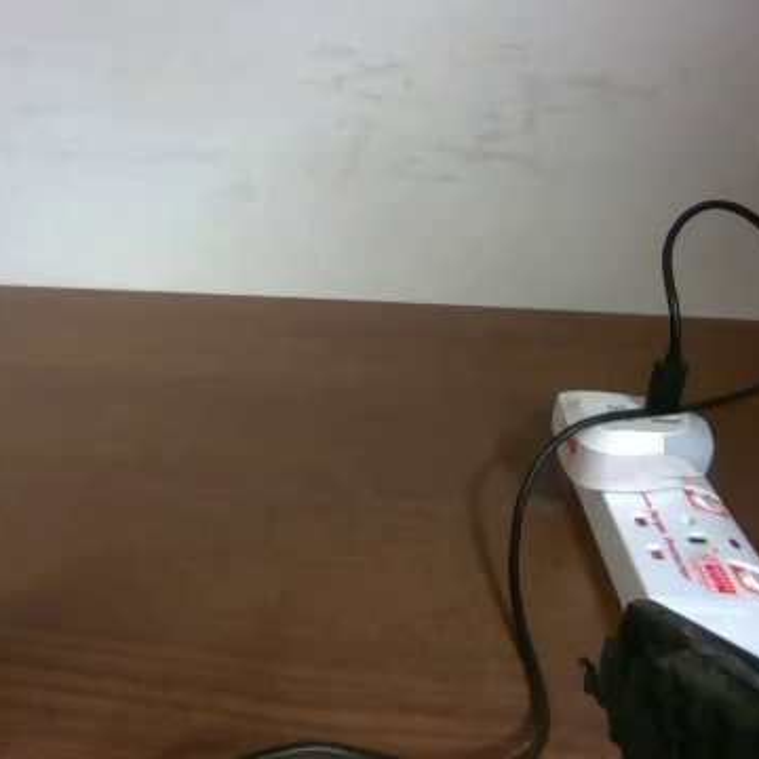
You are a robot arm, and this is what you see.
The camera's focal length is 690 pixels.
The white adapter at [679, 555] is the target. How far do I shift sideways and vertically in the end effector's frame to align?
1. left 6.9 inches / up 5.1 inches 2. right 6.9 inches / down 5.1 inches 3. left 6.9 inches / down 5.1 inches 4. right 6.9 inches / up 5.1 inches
2.
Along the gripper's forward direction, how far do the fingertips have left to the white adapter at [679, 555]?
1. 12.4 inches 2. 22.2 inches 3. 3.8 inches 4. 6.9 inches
4.
